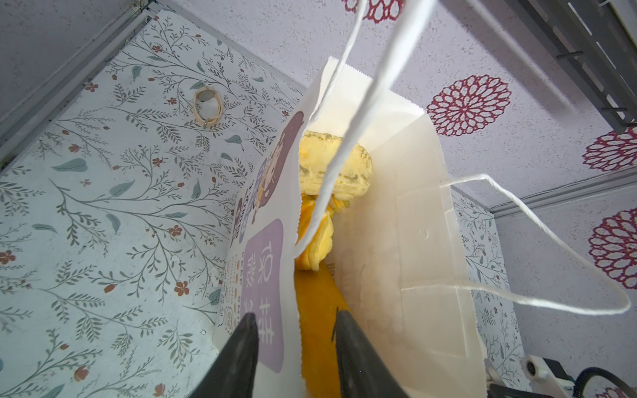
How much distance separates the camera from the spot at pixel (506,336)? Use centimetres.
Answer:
59 centimetres.
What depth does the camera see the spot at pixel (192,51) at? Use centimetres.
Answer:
44 centimetres.
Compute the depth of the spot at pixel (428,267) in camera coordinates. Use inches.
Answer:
7 inches.
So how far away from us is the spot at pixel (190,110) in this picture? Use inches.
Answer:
16 inches.
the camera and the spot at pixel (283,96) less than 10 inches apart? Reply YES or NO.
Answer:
NO.
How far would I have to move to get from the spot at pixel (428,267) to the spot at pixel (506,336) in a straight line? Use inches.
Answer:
27 inches.
